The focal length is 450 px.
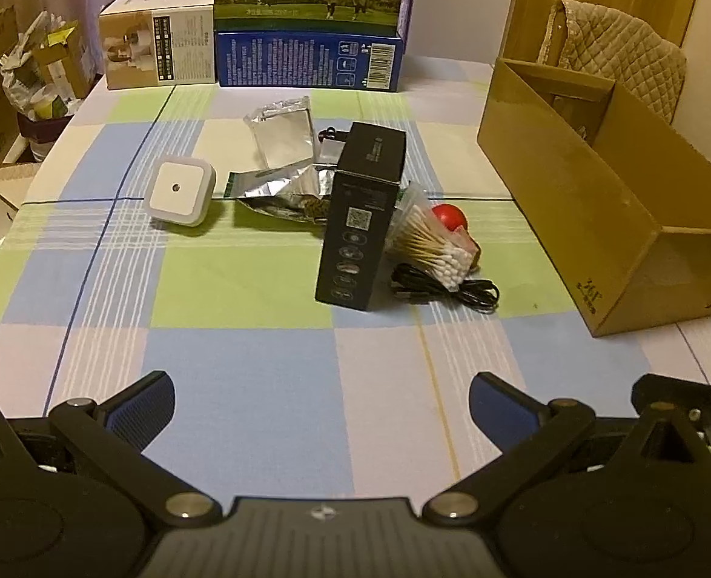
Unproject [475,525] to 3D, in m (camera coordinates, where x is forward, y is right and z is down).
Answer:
(0.059, 0.018, 0.035)

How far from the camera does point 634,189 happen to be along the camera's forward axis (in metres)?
0.531

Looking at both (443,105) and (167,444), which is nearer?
(167,444)

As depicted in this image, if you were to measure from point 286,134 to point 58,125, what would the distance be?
2.977 feet

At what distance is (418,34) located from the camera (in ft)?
4.480

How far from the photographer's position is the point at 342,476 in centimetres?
27.3

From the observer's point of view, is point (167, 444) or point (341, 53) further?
point (341, 53)

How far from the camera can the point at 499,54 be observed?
0.823m

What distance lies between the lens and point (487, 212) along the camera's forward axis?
48.5cm

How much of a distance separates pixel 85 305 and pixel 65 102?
0.959 m

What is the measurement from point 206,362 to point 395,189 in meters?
0.182

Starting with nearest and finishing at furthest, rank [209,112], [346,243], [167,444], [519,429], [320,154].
1. [519,429]
2. [167,444]
3. [346,243]
4. [320,154]
5. [209,112]

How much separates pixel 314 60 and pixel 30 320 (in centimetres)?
51.7

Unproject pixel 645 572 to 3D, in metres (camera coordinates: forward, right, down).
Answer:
(0.042, 0.039, 0.038)

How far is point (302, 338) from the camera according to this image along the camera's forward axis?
13.51 inches

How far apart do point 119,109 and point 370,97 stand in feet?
1.229

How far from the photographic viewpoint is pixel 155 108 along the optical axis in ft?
1.833

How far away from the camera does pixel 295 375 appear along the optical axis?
320mm

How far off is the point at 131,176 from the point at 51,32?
926 millimetres

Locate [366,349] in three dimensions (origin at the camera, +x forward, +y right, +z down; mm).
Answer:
(345, 9, 46)

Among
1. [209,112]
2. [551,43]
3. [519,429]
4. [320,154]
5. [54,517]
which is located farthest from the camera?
[551,43]

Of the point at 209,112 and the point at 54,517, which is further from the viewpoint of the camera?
the point at 209,112

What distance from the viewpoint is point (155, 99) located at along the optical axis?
57.4 centimetres
